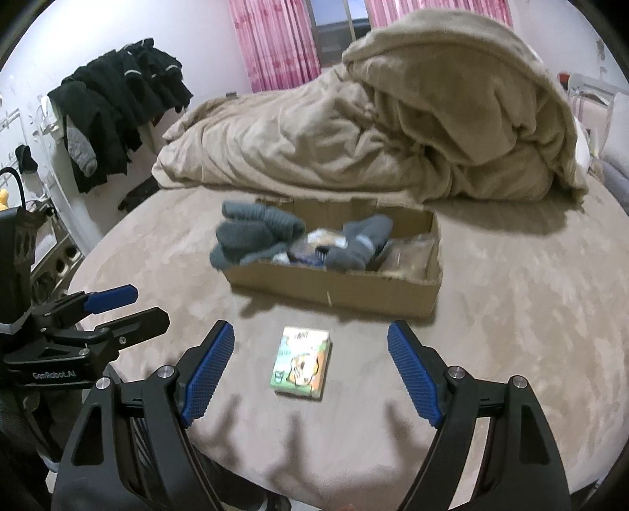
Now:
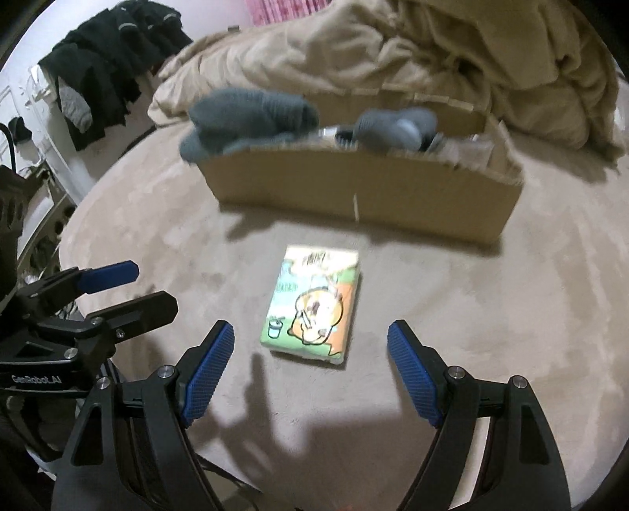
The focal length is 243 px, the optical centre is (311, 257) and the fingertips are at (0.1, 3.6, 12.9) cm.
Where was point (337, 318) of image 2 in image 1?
[315, 371]
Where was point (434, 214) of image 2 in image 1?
[380, 303]
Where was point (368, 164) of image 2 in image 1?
[334, 277]
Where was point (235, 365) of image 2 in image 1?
[251, 401]
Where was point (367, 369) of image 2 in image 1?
[336, 402]
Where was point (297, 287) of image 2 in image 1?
[291, 353]
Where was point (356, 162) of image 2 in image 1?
[327, 276]
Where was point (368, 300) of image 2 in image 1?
[336, 359]
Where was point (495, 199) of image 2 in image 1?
[420, 294]
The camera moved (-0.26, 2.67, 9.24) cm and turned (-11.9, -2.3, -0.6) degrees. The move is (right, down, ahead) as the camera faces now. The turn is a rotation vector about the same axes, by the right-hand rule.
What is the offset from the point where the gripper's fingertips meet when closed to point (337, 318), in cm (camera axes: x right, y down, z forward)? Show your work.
Match in image 1: (315, 371)
Lens distortion: small
With the camera's turn undone = (315, 371) rotated by (11.9, 2.3, 0.6) degrees = (323, 314)
Shift in x = 323 - 337 = -14 px
Pixels from centre = 323 - 311 = 12 px
Depth = (focal length * move right - pixels from centre * move ahead) / shift = (243 * (-0.26) - 12 * 9.24) / (-14) = (-63.18 - 110.88) / (-14) = -174.06 / (-14) = 12.4 cm
Right of the camera = (x - centre x) * depth / focal length = (337 - 311) * 12.4 / 243 = 1.3 cm
Down from the camera = (y - centre y) * depth / focal length = (318 - 257) * 12.4 / 243 = 3.1 cm
Offset = (right, down, depth) - fingertips = (1.3, 3.1, 12.4) - (0.1, 3.6, 12.9) = (1.2, -0.5, -0.5) cm
Between the fingers? yes
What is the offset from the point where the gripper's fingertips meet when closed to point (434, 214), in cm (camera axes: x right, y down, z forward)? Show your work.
Match in image 1: (380, 303)
Lens distortion: too large to triangulate
Depth by eye ≈ 14.7 cm
Right of the camera ≈ 8.3 cm
Down from the camera ≈ -2.9 cm
Offset = (right, down, depth) - fingertips = (8.3, -2.9, 14.7) - (0.1, 3.6, 12.9) = (8.2, -6.5, 1.8) cm
Between the fingers? no
